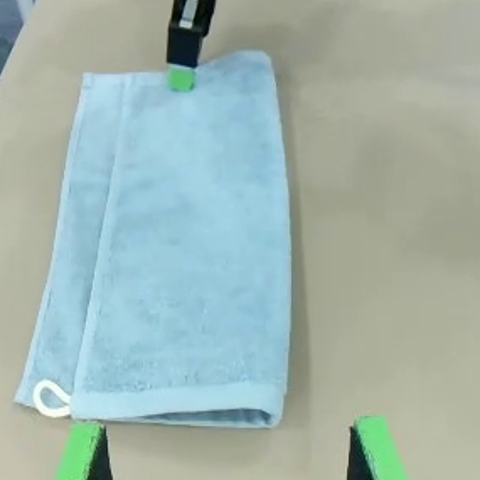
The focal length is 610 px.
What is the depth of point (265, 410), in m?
0.39
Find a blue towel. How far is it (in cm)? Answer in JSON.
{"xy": [165, 312], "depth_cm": 43.8}
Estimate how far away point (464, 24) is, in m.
0.61
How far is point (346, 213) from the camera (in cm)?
47.9
